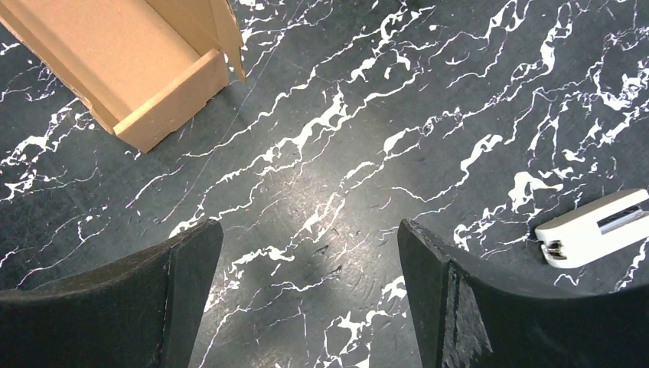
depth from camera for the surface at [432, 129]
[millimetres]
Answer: I'd estimate 302 millimetres.
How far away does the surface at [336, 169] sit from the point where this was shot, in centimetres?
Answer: 28.5 centimetres from the camera.
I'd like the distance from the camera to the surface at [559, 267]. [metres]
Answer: About 0.299 metres from the camera.
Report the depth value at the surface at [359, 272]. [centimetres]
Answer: Estimated at 27.5 centimetres.
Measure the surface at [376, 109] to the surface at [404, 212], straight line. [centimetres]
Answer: About 9.5 centimetres apart.
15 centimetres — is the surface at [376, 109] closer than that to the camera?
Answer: Nope
